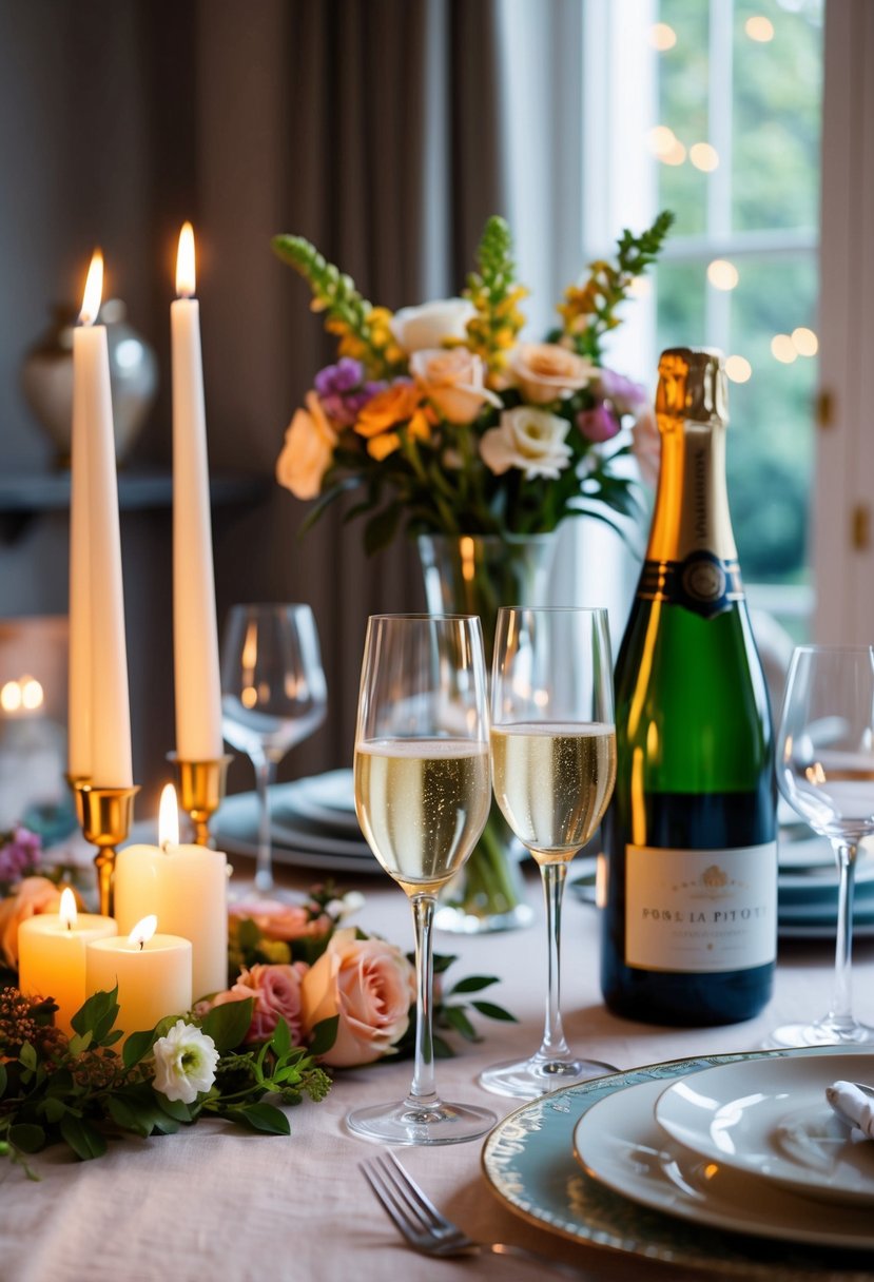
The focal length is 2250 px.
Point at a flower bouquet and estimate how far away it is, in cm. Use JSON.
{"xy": [473, 447], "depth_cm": 126.8}
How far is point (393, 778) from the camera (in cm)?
94.3
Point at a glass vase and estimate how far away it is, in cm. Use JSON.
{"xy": [483, 593], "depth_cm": 128.3}
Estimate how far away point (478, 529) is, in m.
1.292
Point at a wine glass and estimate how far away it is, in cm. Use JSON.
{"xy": [423, 818], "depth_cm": 94.1}
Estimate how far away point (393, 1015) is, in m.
0.989
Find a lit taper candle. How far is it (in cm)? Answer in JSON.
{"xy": [194, 531], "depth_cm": 105.5}
